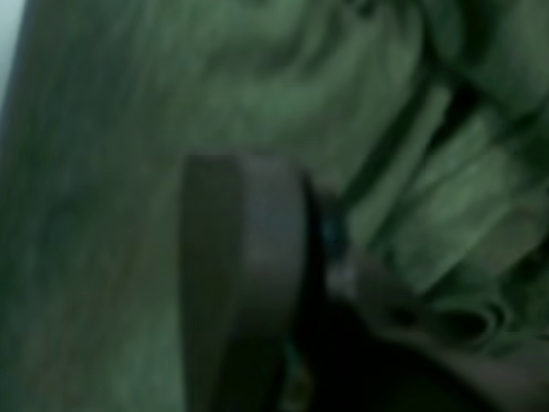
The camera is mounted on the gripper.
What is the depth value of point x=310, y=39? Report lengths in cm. 21.6cm.
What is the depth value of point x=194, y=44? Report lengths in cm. 17.6cm.
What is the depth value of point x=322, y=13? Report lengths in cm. 22.4cm.
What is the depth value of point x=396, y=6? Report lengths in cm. 25.4cm.
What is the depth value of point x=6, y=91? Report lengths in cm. 15.5cm.
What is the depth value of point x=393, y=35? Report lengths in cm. 25.4cm.
